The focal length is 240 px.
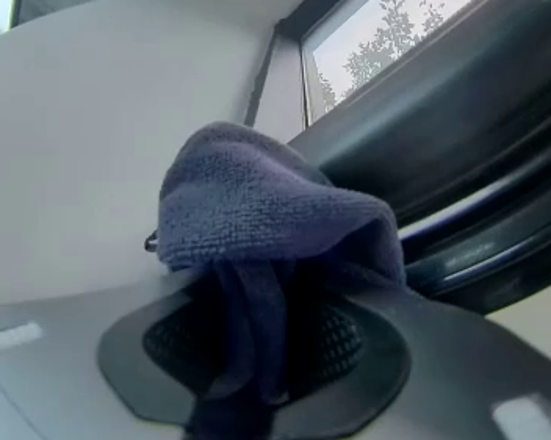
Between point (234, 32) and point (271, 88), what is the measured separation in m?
0.234

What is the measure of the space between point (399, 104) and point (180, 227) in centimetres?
9.3

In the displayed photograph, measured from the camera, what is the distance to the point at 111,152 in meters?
0.163

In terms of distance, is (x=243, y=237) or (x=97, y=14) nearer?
(x=243, y=237)

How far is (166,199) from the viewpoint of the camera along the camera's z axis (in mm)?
84

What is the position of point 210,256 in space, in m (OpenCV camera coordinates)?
(-0.019, 0.011, 0.071)

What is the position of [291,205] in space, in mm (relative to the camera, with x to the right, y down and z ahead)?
(5, -4, 71)

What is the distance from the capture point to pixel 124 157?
170mm

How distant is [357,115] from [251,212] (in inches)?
2.59

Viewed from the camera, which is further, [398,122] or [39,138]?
[39,138]

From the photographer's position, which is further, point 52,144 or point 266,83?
point 266,83

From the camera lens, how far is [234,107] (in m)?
0.300

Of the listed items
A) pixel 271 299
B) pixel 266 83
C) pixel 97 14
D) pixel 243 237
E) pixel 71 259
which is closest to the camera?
pixel 243 237

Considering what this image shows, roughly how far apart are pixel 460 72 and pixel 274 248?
90mm

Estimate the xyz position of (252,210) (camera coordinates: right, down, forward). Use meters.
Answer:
(-0.007, -0.003, 0.071)

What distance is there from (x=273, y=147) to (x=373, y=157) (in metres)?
0.044

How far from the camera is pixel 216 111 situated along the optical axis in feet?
0.894

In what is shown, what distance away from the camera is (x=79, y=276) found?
12.7cm

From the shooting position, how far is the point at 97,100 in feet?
0.528

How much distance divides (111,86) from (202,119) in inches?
4.25

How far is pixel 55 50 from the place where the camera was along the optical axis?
0.434 feet

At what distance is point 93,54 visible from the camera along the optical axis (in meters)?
0.163

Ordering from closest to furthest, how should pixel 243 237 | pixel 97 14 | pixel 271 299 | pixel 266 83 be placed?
1. pixel 243 237
2. pixel 271 299
3. pixel 97 14
4. pixel 266 83
